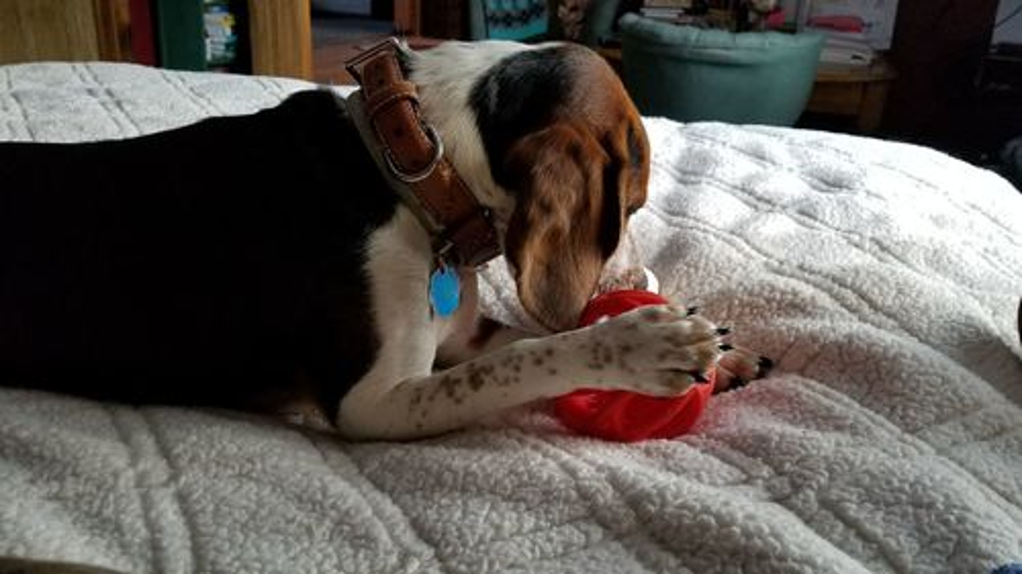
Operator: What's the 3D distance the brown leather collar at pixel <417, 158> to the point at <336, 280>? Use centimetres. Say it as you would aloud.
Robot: Eleven centimetres
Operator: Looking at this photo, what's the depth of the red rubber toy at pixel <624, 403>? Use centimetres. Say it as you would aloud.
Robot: One hundred four centimetres
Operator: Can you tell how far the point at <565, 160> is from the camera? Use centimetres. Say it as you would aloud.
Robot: One hundred four centimetres
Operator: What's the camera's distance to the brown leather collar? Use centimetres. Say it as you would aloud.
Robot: One hundred six centimetres
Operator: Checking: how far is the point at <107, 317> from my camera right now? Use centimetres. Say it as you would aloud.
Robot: One hundred eight centimetres
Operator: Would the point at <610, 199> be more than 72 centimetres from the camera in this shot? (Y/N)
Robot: Y
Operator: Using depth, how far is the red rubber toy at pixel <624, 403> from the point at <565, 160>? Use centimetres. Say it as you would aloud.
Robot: Eighteen centimetres
